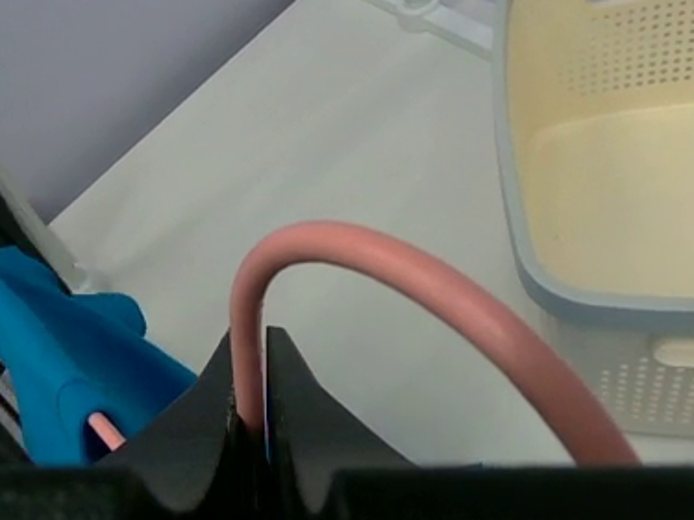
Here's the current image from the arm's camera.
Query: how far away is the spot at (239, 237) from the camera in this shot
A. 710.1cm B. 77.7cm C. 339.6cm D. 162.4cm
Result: B
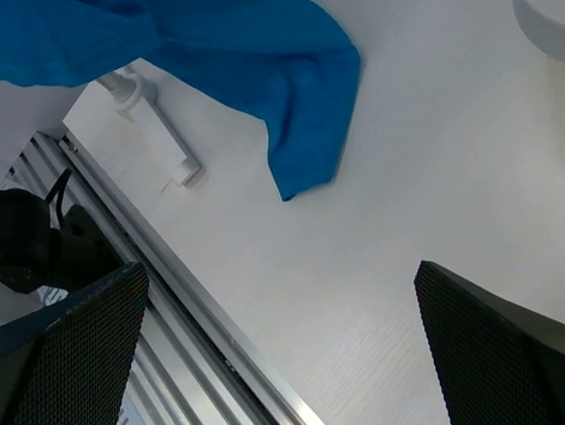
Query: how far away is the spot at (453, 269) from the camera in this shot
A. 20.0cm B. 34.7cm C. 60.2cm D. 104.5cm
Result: B
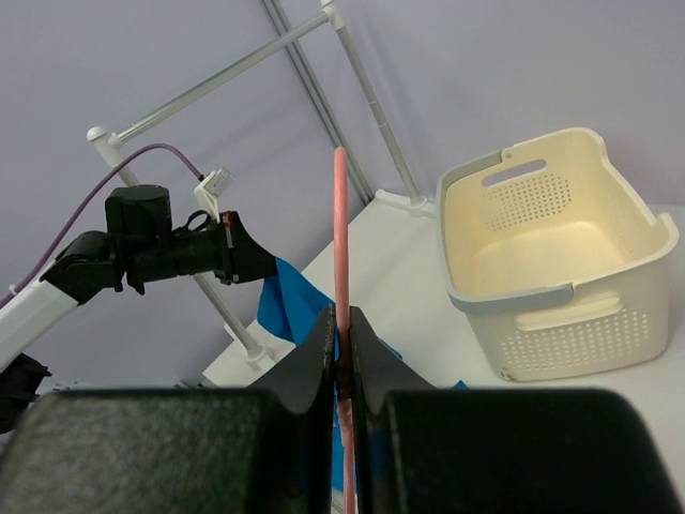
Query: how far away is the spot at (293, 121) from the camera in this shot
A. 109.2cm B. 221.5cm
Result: A
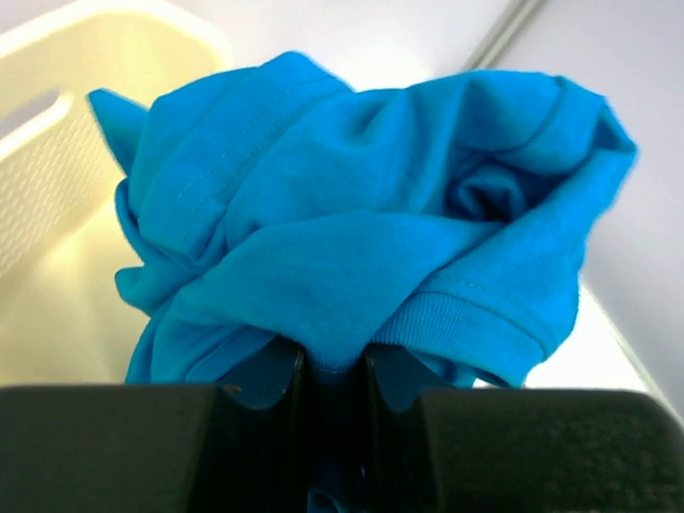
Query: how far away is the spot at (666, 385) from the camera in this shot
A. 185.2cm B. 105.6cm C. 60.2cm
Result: C
